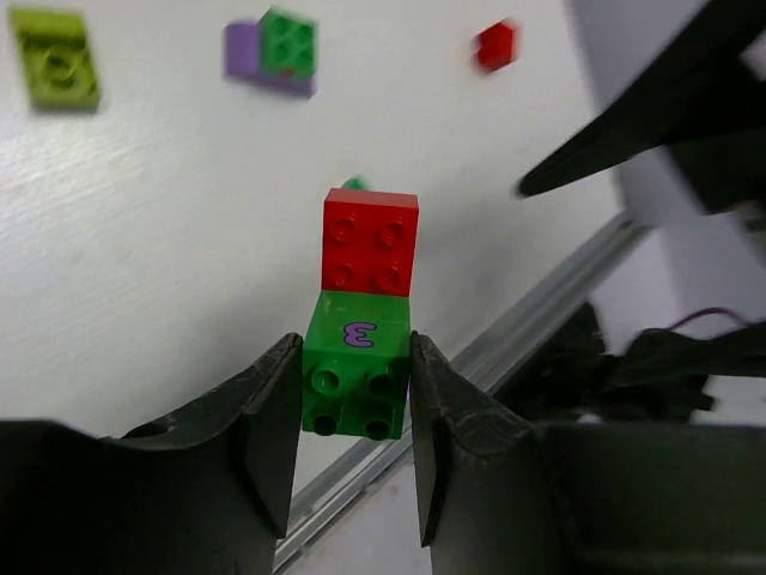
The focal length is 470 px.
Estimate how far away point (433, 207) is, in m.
0.41
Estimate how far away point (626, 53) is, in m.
0.54
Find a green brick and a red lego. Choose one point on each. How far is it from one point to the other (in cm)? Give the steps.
Green brick: at (357, 338), depth ≈ 14.0 cm
Red lego: at (371, 227), depth ≈ 15.7 cm
Difference across the image ≈ 3.6 cm
Depth difference = 15.7 − 14.0 = 1.7 cm
Total distance = √(difference across the image² + depth difference²) = √(3.6² + 1.7²) = 4.0 cm
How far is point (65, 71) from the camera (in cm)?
23.9
